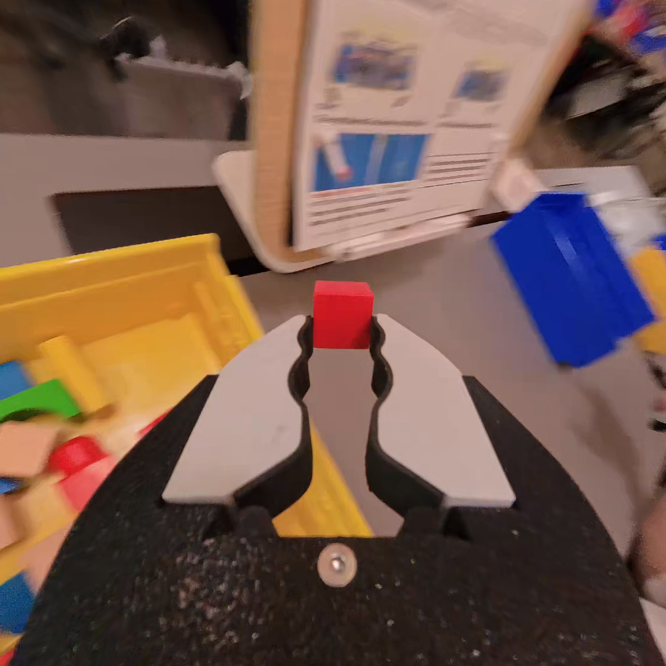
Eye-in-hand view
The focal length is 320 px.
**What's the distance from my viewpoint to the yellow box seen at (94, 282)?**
0.211 meters.

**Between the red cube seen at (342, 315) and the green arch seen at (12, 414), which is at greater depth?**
The green arch.

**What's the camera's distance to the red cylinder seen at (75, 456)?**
0.211 meters.

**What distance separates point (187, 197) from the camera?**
0.355 meters.

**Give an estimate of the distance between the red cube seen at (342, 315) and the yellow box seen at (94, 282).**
0.177 meters.

